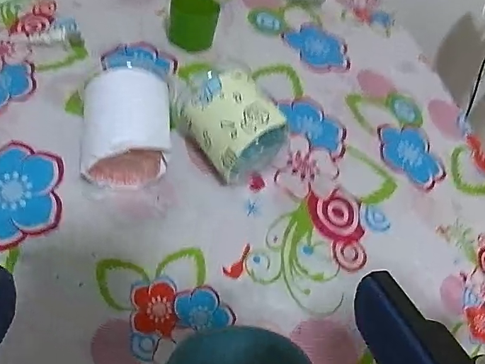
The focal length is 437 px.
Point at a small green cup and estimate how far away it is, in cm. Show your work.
Location: (193, 21)
Edges: (168, 17), (218, 25)
Apparent size = sqrt((218 - 168)^2 + (25 - 17)^2) = 51 px
Actual size: about 5.2 cm
Depth = focal length * actual size / apparent size = 437 * 5.2 / 51 = 44.6 cm
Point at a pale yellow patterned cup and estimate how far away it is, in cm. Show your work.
Location: (235, 123)
Edges: (193, 143), (259, 89)
Apparent size = sqrt((259 - 193)^2 + (143 - 89)^2) = 85 px
Actual size: about 6.6 cm
Depth = focal length * actual size / apparent size = 437 * 6.6 / 85 = 33.9 cm
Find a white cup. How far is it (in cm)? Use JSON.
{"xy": [124, 123], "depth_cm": 29.8}
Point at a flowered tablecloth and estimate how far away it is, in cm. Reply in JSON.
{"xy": [51, 255], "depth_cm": 29.1}
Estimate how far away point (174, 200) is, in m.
0.334
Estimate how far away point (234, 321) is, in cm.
27.7
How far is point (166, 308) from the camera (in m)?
0.278
